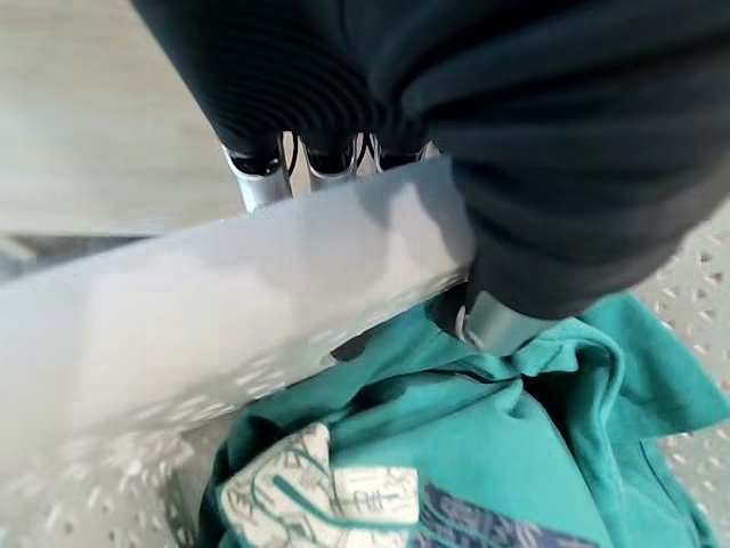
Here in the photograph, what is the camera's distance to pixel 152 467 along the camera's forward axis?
108 mm

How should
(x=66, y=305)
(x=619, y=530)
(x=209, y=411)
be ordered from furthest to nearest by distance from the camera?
1. (x=619, y=530)
2. (x=209, y=411)
3. (x=66, y=305)

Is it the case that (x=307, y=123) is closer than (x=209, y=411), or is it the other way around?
(x=307, y=123)

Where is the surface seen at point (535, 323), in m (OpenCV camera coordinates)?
(0.036, 0.006, 0.079)

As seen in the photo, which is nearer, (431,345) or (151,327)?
(151,327)

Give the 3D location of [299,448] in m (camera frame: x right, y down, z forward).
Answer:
(-0.022, 0.046, 0.107)

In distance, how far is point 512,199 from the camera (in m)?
0.05

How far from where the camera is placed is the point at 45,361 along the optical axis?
5.5 cm

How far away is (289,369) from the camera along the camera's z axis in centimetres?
8.9

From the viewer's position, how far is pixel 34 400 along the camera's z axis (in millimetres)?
55

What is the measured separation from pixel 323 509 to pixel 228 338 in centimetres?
6.9

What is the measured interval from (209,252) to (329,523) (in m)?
0.09

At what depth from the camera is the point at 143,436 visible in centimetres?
9.1

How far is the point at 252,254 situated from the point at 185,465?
89 mm

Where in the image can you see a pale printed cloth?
[325,498]

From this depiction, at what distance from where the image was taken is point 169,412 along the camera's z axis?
0.243 feet

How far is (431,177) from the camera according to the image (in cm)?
7.2

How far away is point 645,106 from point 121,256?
0.08 meters
